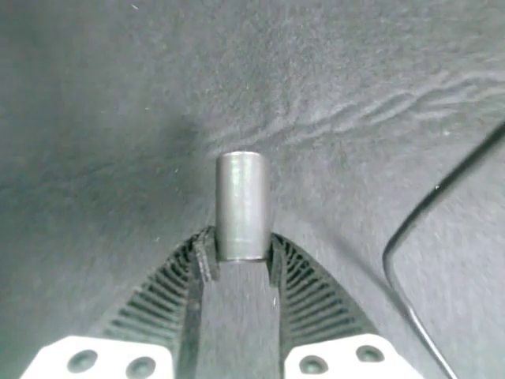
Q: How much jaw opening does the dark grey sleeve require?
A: 0.8 in.
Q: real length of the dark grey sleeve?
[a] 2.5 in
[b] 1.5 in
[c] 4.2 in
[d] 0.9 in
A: b
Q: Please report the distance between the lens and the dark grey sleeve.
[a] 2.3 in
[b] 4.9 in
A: b
